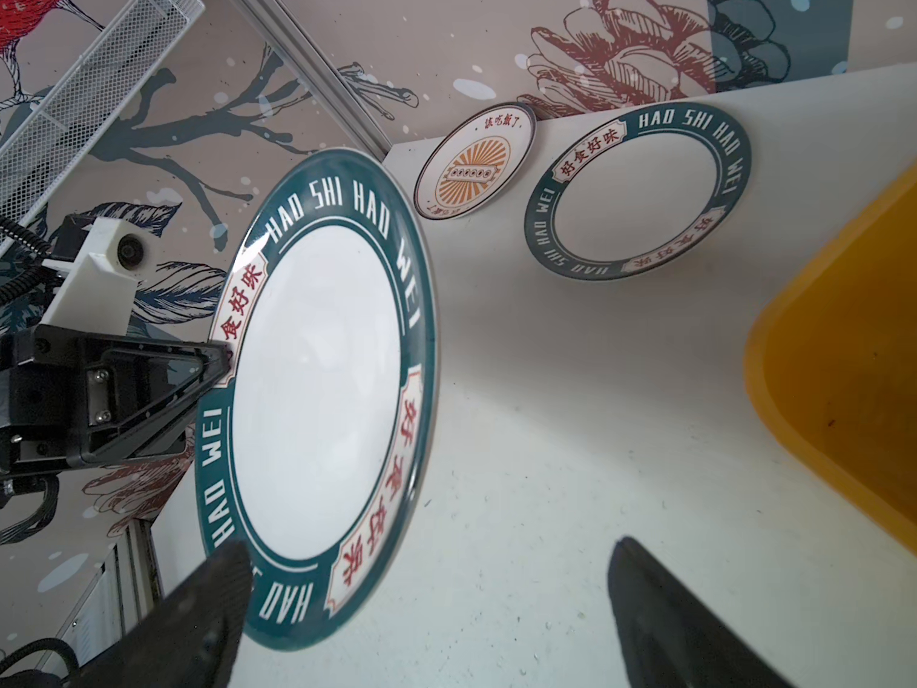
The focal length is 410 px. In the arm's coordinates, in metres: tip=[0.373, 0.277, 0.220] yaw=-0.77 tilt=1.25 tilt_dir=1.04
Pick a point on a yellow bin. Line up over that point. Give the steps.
Yellow bin: pixel (862, 344)
Spot straight below the gripper: (644, 634)
Offset right in the image ≈ 0.152 m
Offset up in the image ≈ 0.110 m
Image right, in the arm's axes = (cos(yaw), sin(yaw)) = (cos(-0.77), sin(-0.77)) = (0.718, -0.696)
Image up, in the arm's axes = (-sin(yaw), cos(yaw)) = (0.696, 0.718)
Move = offset right · image right + offset up · image up = 0.152 · (0.718, -0.696) + 0.110 · (0.696, 0.718) = (0.186, -0.027) m
Target = tip + move = (0.373, 0.277) + (0.186, -0.027) = (0.559, 0.250) m
Distance to move = √(0.186² + (-0.027)²) = 0.188 m
Lined up before moving (within 0.02 m)? 0.188 ≥ 0.02, so no
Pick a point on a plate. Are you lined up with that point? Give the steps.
Plate: pixel (313, 430)
Spot straight below the gripper: (644, 634)
Offset right in the image ≈ -0.072 m
Offset up in the image ≈ 0.058 m
Image right, in the arm's axes = (cos(yaw), sin(yaw)) = (cos(-0.77), sin(-0.77)) = (0.718, -0.696)
Image up, in the arm's axes = (-sin(yaw), cos(yaw)) = (0.696, 0.718)
Move = offset right · image right + offset up · image up = -0.072 · (0.718, -0.696) + 0.058 · (0.696, 0.718) = (-0.011, 0.092) m
Target = tip + move = (0.373, 0.277) + (-0.011, 0.092) = (0.362, 0.369) m
Distance to move = √((-0.011)² + 0.092²) = 0.093 m
Lined up (within 0.02 m)? 0.093 ≥ 0.02, so no
